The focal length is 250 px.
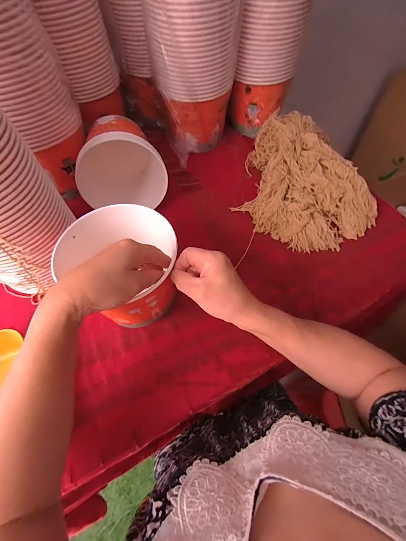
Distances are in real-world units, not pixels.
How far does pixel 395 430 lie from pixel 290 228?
34.7cm

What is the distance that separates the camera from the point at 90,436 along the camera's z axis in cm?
33.6

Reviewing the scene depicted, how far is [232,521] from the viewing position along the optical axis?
7.76 inches

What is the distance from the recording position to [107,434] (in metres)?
0.338

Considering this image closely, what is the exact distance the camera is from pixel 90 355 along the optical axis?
39.1cm

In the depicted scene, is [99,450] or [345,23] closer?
[99,450]

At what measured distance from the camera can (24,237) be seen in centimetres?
35.6

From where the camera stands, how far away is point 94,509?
595 millimetres

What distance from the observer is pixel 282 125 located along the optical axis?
556mm

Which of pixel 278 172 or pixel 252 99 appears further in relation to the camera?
pixel 252 99

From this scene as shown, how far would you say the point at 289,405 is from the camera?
54.4 centimetres

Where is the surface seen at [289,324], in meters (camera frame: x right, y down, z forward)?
(0.108, 0.067, 0.306)

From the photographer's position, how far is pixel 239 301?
288 mm

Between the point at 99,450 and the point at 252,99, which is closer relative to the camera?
the point at 99,450

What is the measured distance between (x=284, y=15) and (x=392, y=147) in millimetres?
1367

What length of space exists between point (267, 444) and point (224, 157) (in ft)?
2.059

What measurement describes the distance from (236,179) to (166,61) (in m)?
0.267

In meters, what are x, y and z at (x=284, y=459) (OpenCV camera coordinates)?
(0.077, 0.180, 0.233)

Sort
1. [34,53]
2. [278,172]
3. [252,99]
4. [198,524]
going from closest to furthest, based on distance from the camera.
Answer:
[198,524] < [34,53] < [278,172] < [252,99]

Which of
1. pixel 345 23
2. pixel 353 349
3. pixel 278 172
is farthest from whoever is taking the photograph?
pixel 345 23

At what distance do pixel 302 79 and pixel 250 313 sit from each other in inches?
74.54

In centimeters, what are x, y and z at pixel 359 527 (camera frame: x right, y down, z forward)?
(10.9, 17.9, 17.2)

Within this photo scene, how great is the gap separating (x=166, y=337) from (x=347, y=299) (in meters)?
0.321
